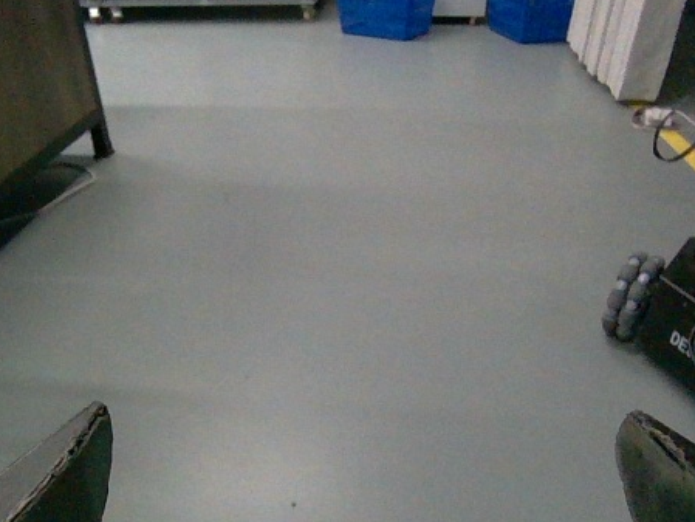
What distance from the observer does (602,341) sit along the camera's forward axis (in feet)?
3.389

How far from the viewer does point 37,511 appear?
0.072m

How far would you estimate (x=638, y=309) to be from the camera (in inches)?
38.38

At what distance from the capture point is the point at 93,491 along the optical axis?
0.087 m

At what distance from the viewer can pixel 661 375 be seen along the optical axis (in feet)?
3.208

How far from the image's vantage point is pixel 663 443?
0.295 feet

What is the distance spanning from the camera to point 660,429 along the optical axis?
0.092m

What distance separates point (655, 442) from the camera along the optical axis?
9.1 cm
